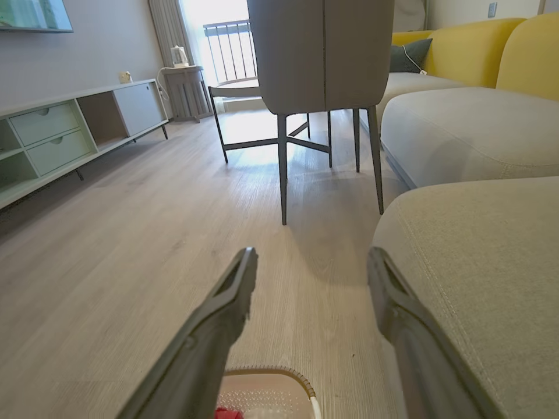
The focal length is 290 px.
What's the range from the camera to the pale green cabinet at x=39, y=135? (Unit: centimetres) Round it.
158 cm from the camera.
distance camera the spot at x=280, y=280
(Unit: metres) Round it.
The spot at x=280, y=280 sits about 0.86 m away.
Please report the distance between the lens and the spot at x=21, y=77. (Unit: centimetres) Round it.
199 cm or so.
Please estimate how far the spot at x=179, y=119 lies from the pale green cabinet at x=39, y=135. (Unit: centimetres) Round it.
Close to 219 cm.
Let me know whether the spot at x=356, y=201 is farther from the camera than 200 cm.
No
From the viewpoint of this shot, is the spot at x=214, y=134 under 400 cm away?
Yes
